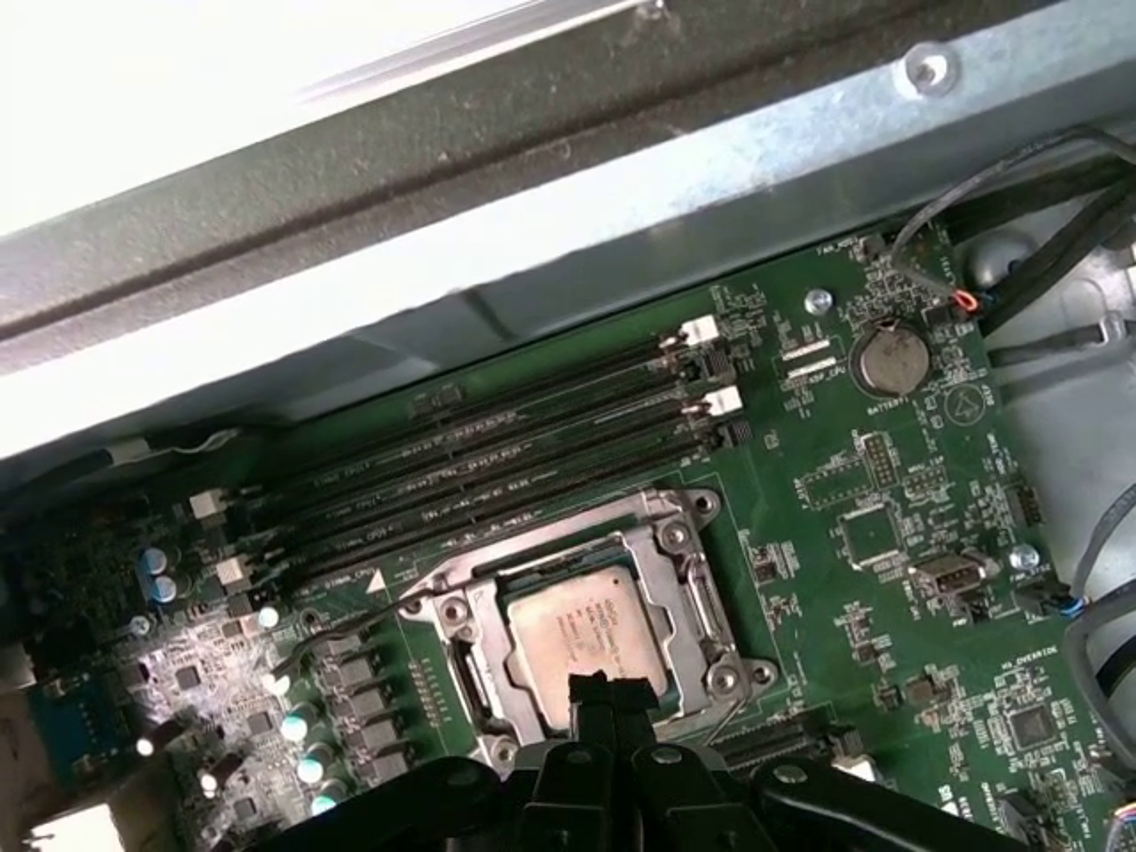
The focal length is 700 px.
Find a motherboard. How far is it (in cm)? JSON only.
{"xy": [742, 492], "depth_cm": 21.2}
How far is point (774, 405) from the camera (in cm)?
21.1
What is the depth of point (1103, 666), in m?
0.221
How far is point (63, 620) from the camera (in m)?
0.209
